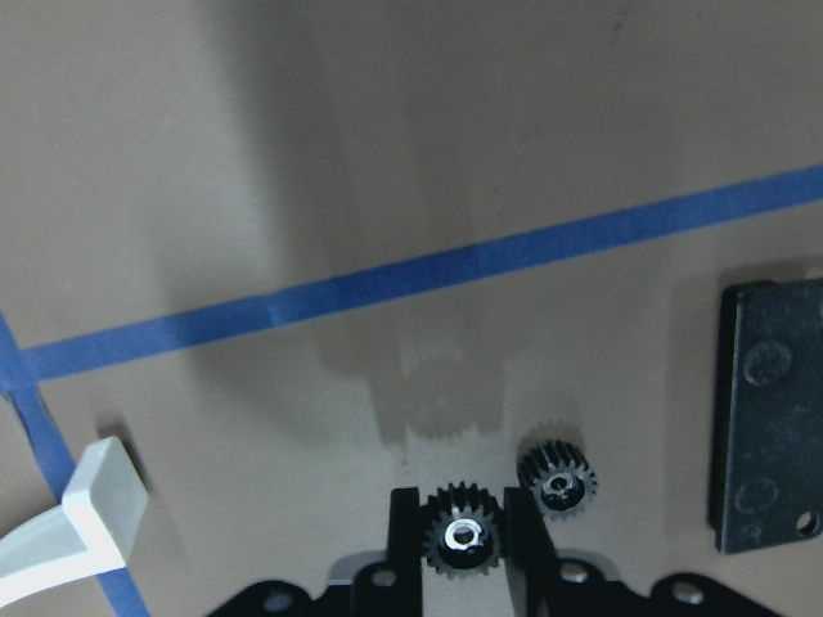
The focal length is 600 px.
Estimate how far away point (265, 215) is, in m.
0.150
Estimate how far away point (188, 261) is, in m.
0.152
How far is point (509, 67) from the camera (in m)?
0.144
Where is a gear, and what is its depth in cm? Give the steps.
Pixel: (553, 469)
Edges: (534, 448), (582, 507)
Span in the image = √((582 - 534)² + (507 - 448)²) = 76 px
Physical span ≈ 2.2 cm
Distance = focal length × physical span / span in the image = 600 × 2.2 / 76 = 17.4 cm
